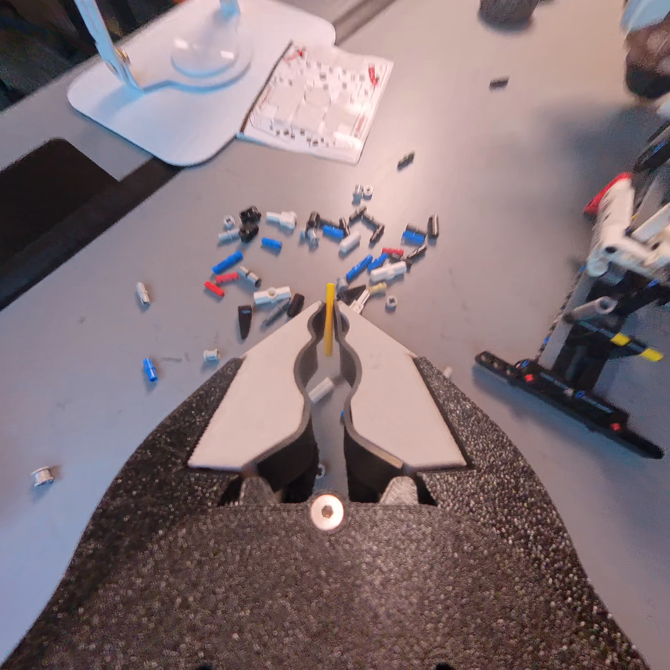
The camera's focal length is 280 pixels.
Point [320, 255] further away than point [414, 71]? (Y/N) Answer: N
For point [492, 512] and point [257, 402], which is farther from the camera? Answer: point [257, 402]
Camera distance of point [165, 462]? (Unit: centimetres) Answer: around 6.4 centimeters
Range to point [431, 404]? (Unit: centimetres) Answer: around 8.0 centimeters
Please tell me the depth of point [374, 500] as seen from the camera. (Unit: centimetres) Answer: around 15.4 centimeters
